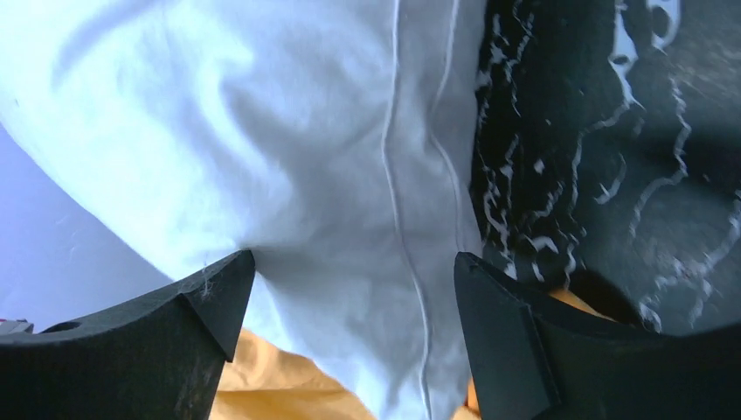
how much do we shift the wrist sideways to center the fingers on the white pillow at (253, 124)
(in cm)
Left by 3.4 cm

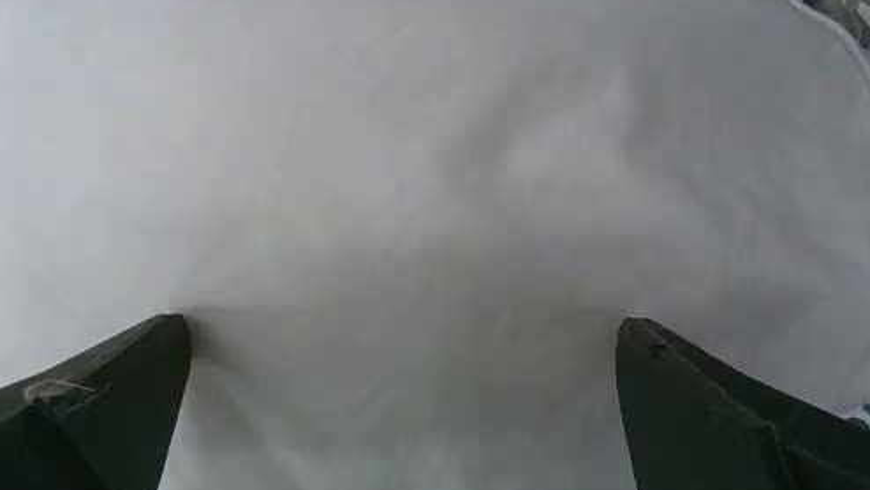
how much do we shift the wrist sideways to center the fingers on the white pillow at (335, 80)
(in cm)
Left by 1.3 cm

